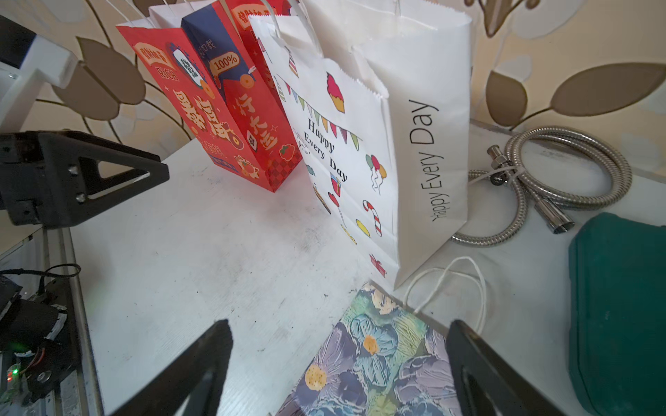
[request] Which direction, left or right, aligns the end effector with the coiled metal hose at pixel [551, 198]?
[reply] right
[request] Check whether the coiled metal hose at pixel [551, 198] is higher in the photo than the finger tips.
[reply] yes
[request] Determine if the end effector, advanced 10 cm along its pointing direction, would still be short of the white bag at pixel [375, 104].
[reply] no
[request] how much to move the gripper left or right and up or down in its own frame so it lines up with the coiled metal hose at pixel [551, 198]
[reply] right by 29.3 cm, down by 5.0 cm
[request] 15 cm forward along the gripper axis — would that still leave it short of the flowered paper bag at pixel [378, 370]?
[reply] no
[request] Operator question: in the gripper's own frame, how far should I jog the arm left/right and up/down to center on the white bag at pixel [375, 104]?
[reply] right by 2.0 cm, up by 7.6 cm
